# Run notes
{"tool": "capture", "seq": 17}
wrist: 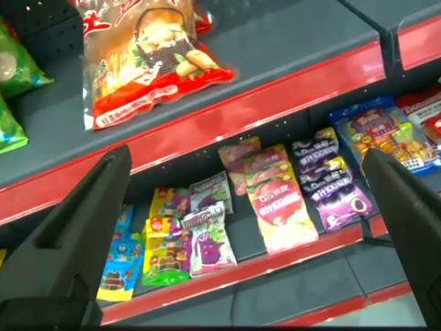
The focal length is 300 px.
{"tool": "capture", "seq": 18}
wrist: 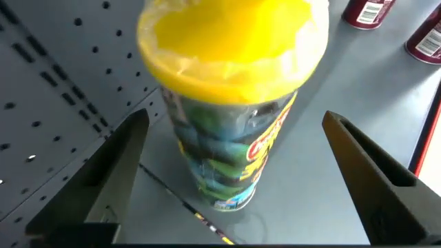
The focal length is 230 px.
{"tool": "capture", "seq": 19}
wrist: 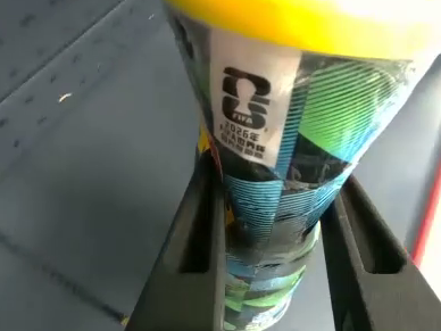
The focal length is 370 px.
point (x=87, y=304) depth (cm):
24.8
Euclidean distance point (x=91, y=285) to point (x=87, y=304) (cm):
1.2
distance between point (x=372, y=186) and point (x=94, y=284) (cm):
21.7
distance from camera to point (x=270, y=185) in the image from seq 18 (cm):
26.6
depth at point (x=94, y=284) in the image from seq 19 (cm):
25.4
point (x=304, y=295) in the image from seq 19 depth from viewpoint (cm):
25.0
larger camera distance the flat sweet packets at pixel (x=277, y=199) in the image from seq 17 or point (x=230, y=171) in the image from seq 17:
point (x=230, y=171) in the image from seq 17
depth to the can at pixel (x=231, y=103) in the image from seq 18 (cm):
8.0
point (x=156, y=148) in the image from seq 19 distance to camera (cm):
31.3
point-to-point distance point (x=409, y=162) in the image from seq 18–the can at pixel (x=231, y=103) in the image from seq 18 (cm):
29.8
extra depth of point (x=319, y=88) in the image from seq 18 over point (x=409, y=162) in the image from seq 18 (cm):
6.6
